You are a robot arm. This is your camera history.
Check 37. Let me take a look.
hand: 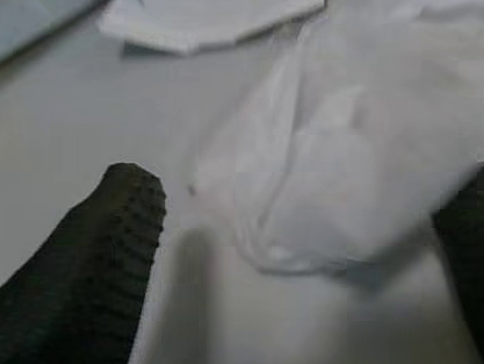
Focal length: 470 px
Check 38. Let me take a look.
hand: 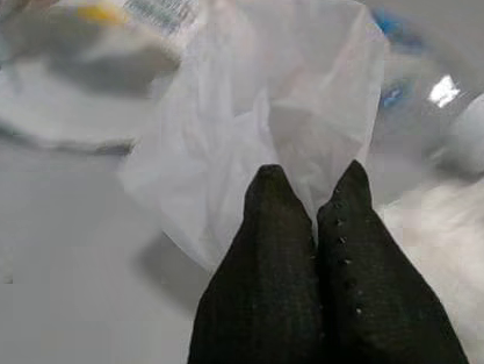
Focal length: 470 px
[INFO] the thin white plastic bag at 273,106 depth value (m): 0.11
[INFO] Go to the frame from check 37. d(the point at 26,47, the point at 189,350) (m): 0.19
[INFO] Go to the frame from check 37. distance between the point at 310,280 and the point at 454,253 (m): 0.04
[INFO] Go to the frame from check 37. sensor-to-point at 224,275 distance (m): 0.11
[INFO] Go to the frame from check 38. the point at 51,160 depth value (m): 0.20
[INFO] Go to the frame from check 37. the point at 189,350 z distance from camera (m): 0.11
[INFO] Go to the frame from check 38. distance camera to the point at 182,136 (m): 0.13
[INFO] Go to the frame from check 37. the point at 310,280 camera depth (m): 0.10
